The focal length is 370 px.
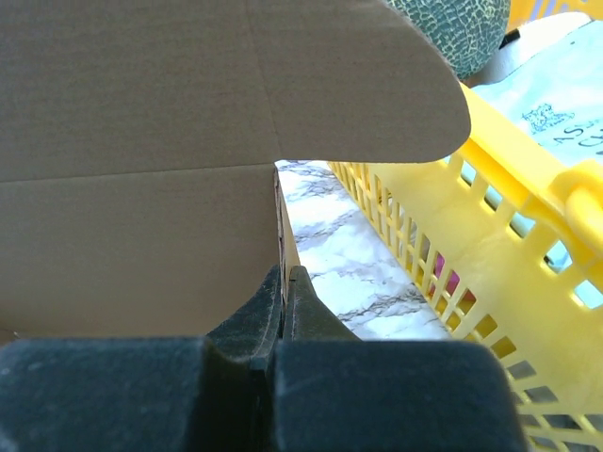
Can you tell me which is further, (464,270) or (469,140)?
(464,270)

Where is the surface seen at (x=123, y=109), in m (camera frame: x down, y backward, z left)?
(-0.037, -0.114, 0.056)

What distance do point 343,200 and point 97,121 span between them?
0.996ft

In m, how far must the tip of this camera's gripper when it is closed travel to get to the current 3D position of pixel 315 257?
0.220

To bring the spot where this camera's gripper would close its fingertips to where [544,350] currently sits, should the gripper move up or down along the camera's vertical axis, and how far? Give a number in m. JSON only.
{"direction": "down", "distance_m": 0.039}

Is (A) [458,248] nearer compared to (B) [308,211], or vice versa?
(A) [458,248]

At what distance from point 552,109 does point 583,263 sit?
0.190 metres

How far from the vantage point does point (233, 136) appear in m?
0.118

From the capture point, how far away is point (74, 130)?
122 millimetres

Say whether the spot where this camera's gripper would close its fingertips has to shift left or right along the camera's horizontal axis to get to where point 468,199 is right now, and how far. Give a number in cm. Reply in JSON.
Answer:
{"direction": "right", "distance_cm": 8.1}

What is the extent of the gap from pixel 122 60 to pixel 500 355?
0.828 ft

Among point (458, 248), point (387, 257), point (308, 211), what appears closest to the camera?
point (458, 248)

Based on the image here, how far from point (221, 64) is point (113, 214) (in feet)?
0.303

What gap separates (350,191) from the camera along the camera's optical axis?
38.3cm

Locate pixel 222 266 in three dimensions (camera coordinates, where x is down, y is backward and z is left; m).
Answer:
(0.020, -0.186, 0.041)

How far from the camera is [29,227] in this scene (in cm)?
17.0

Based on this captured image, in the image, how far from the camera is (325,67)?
3.76 inches

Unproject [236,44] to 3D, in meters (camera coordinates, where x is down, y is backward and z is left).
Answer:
(-0.047, -0.095, 0.018)

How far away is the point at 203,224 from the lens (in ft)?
0.524

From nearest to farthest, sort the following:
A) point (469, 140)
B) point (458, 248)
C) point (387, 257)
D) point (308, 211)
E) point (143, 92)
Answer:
point (143, 92), point (469, 140), point (458, 248), point (387, 257), point (308, 211)

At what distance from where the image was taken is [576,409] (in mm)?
174

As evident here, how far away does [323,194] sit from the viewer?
409mm

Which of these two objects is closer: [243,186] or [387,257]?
[243,186]

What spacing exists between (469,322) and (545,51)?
0.211 metres

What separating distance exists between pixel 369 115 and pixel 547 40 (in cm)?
27.1

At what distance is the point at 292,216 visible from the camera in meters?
0.398

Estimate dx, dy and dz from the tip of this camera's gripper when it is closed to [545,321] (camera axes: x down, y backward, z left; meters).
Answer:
(0.021, -0.011, -0.112)
